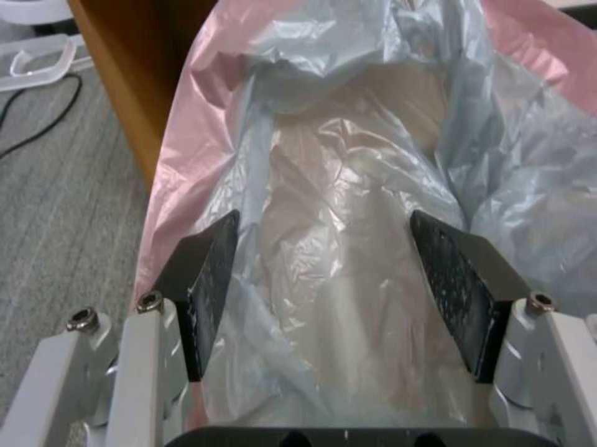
From the lens, the spot at pixel (x=58, y=110) is about 70 centimeters away.
Comparing the spot at pixel (x=117, y=223) with the spot at pixel (x=35, y=315), the nearer to the camera is the spot at pixel (x=35, y=315).
Along the camera's viewing axis, the spot at pixel (x=43, y=230) is 52 centimeters out.
The estimated distance from the spot at pixel (x=89, y=287) to the spot at pixel (x=43, y=230) is 15 centimeters.
Between the spot at pixel (x=124, y=194) and the spot at pixel (x=71, y=59), the lens is nearest to the spot at pixel (x=124, y=194).
The z-distance from the camera to the spot at pixel (x=89, y=287) is 46 centimeters.
From the spot at pixel (x=35, y=315) to the spot at pixel (x=124, y=194) it is 19 centimeters.
